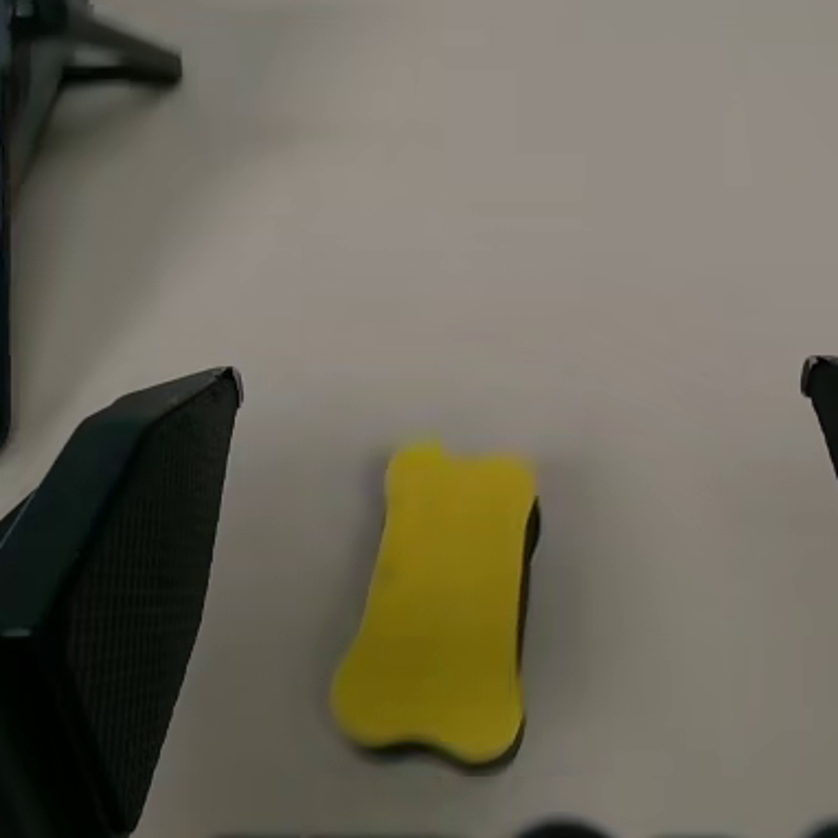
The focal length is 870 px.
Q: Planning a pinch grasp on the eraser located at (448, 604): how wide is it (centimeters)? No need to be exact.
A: 3 centimeters
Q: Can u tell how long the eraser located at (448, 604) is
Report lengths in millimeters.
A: 63 millimeters
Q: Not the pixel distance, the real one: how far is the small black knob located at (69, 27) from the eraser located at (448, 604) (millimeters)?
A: 189 millimeters
